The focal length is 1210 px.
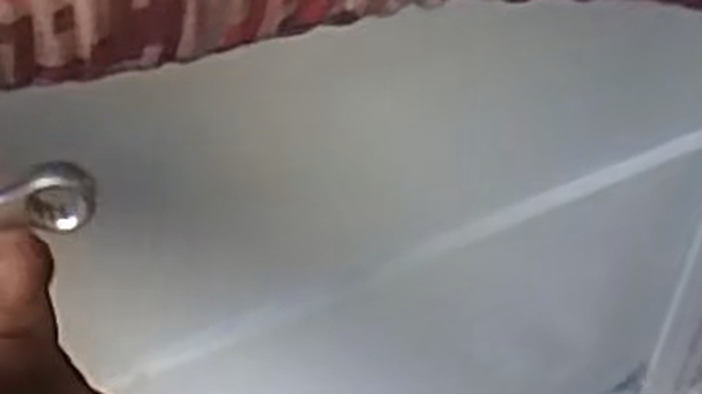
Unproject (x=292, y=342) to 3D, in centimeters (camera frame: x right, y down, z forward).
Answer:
(-3.0, 7.6, 62.5)

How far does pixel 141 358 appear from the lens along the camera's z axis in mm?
571

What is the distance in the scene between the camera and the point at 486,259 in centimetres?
68.6

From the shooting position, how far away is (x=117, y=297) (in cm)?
56.0

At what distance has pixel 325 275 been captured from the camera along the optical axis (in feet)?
2.036

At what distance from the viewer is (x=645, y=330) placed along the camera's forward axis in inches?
33.67

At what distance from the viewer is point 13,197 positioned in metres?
0.250

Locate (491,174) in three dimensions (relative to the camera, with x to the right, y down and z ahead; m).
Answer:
(0.074, -0.012, 0.660)

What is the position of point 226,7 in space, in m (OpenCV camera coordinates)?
(-0.024, -0.036, 0.232)

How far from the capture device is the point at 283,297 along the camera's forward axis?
60.9cm

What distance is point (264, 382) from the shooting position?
2.088ft

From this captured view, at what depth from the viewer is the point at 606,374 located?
2.842 ft
